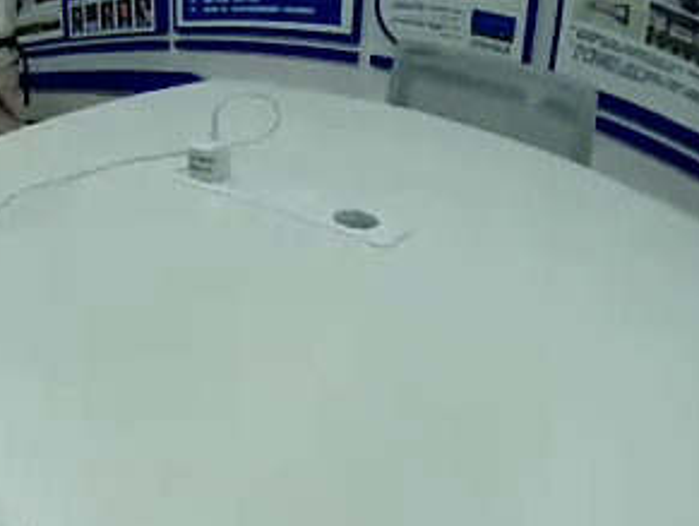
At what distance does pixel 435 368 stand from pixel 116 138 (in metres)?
0.581

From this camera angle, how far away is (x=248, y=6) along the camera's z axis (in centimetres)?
234.7

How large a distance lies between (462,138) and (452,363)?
623 mm

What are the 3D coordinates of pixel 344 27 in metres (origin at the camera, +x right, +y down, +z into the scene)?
(0.020, -1.095, 2.173)

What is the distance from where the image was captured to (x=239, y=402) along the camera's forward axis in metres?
0.241

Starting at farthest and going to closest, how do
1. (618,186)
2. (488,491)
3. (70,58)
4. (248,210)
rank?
(70,58)
(618,186)
(248,210)
(488,491)

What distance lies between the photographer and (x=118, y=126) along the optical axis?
0.726 m

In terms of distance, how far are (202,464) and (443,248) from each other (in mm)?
287

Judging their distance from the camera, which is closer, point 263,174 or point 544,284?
point 544,284

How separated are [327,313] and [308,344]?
0.118 feet

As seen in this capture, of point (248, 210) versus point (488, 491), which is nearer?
point (488, 491)

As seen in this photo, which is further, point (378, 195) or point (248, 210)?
point (378, 195)

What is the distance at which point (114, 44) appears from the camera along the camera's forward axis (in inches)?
115.69

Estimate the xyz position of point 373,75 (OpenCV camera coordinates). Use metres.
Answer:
(0.134, -0.861, 2.214)

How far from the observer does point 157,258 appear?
0.361 meters

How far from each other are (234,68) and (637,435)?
106.45 inches

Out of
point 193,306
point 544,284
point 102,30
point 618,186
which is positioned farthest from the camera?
point 102,30

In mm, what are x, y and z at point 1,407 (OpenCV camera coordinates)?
(-181, 68, 212)

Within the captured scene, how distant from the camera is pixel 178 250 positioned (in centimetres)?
37.3

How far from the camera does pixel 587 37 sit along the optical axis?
1.663 meters

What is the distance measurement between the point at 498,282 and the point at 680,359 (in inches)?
6.67

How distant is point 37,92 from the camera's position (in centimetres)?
361.4

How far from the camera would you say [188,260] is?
1.183ft
